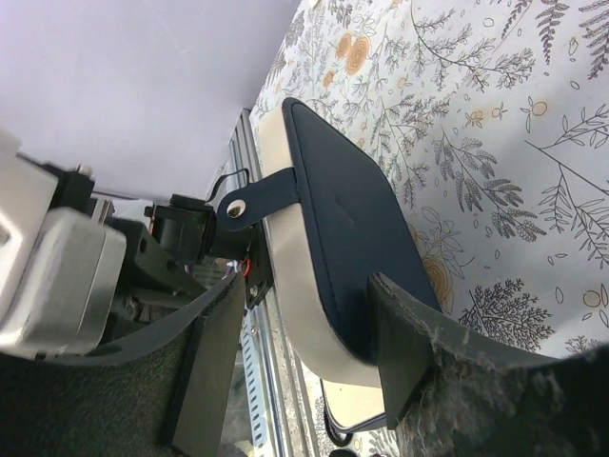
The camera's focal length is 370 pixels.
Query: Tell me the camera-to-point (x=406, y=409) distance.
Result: 9.4 centimeters
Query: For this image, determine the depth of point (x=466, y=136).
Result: 24.9 centimeters
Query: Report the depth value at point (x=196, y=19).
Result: 58.4 centimeters
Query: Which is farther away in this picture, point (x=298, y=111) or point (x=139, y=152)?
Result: point (x=139, y=152)
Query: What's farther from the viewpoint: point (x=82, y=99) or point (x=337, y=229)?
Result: point (x=82, y=99)
